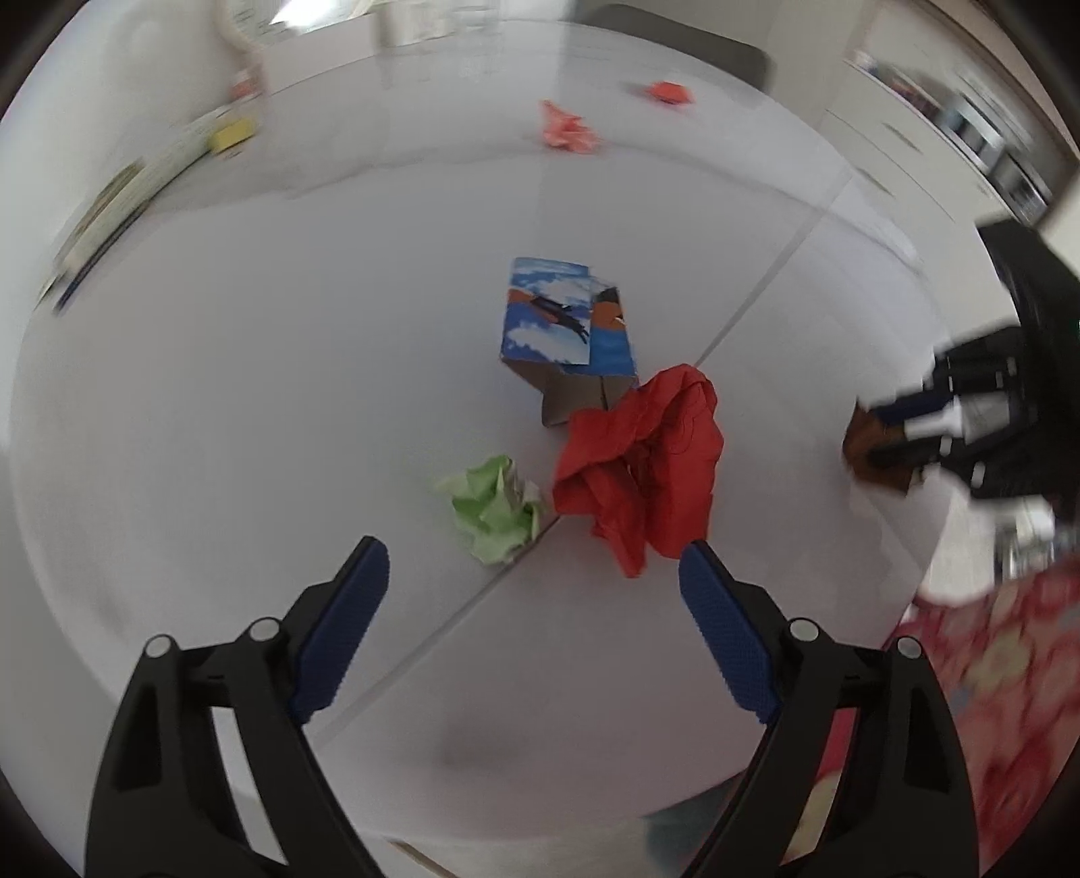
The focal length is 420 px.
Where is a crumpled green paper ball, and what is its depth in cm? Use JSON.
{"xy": [497, 508], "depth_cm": 15.2}
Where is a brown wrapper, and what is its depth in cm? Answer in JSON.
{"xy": [863, 447], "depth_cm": 16.7}
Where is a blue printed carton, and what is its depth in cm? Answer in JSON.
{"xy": [568, 318], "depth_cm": 14.1}
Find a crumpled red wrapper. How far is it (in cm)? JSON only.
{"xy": [642, 463], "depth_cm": 14.8}
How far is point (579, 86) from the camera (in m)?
0.360
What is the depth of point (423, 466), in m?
0.176
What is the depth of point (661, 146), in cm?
30.9
